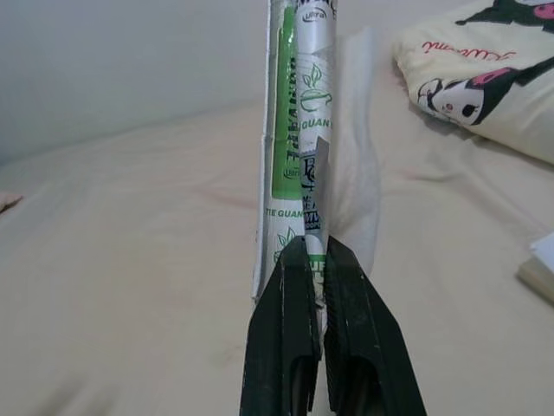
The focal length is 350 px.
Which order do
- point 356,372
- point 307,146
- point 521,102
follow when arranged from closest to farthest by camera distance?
point 356,372, point 307,146, point 521,102

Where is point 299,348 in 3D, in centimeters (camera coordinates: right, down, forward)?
(0.4, 2.8, 6.8)

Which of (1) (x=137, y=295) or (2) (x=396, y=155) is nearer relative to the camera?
(1) (x=137, y=295)

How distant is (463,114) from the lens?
0.475 metres

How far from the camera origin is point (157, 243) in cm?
50.5

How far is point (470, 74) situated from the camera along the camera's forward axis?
524 mm

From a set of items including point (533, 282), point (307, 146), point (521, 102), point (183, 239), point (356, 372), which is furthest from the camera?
point (183, 239)

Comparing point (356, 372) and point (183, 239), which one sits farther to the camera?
point (183, 239)

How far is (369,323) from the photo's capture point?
0.072 metres

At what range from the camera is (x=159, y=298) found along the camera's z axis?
1.345 ft

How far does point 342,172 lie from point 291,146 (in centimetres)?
2.3

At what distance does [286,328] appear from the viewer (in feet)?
0.233

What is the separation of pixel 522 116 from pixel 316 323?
0.453 metres

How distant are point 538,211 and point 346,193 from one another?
0.328 m

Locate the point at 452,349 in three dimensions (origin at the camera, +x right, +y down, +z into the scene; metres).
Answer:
(0.135, 0.113, 0.271)

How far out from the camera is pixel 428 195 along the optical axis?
16.73 inches

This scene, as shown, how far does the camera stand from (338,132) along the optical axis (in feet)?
0.440

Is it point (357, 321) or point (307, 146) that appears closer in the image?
point (357, 321)

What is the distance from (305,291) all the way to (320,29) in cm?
9.0

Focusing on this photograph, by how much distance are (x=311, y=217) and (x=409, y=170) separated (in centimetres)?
41.0

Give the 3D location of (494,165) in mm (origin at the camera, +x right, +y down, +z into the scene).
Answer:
(266, -46, 431)

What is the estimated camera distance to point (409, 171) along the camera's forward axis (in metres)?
0.477

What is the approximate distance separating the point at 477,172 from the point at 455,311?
0.211 metres
